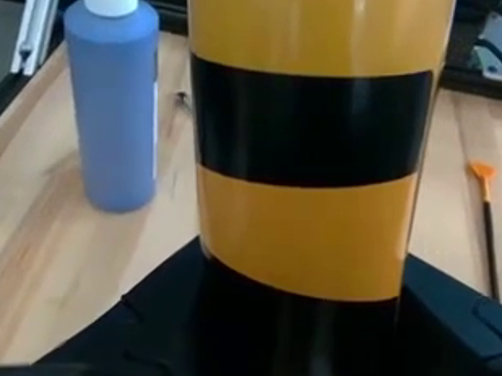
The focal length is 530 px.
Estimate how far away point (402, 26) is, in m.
0.062
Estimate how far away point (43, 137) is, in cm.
40.1
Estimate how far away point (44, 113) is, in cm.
42.1
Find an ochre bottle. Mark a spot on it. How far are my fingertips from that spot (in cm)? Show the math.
Where the fingertips would meet: pixel (297, 258), depth ≈ 10.9 cm
Ochre bottle: pixel (322, 0), depth ≈ 5.9 cm
Forward = object depth − fingertip depth = 5.9 − 10.9 = -5.0 cm
Right of the fingertips ≈ -0.2 cm
Down from the fingertips ≈ -3.7 cm
Distance = √(forward² + right² + down²) = √((-5.0)² + (-0.2)² + (-3.7)²) = 6.2 cm
